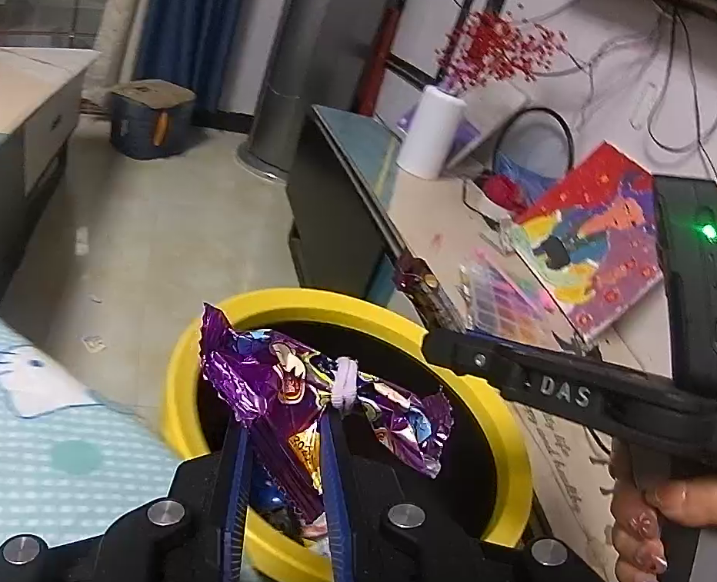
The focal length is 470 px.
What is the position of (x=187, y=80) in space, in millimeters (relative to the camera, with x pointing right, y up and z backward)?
(-673, 877, -1712)

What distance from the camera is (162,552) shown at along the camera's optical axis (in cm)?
6.3

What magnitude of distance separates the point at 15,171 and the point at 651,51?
4.223 ft

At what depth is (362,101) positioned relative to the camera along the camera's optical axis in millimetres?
1806

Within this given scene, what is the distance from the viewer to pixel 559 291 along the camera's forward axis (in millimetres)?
757

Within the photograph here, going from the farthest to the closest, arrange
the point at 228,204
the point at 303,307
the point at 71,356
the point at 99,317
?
the point at 228,204, the point at 99,317, the point at 71,356, the point at 303,307

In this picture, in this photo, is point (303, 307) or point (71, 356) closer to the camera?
point (303, 307)

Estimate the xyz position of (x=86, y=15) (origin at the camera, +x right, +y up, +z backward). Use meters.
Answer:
(-1.212, 1.326, -1.668)

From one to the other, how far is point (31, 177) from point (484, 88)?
1145mm

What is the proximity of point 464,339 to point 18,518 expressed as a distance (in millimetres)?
209

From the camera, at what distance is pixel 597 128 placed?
2.731 feet

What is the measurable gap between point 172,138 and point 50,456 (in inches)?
65.81

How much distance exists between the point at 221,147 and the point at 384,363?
1694 millimetres

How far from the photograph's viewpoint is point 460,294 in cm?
66.0

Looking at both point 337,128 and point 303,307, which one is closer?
point 303,307

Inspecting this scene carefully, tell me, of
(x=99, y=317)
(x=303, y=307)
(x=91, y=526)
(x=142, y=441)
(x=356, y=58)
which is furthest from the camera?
(x=356, y=58)

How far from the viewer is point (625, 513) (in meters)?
0.161

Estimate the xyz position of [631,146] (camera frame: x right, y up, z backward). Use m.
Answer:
(0.529, 0.273, -0.763)

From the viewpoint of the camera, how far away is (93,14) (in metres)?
1.680

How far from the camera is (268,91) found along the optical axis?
5.458 ft

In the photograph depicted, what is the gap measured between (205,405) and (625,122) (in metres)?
0.888

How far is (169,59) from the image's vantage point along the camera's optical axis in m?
1.646

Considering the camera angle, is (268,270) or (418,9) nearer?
(268,270)
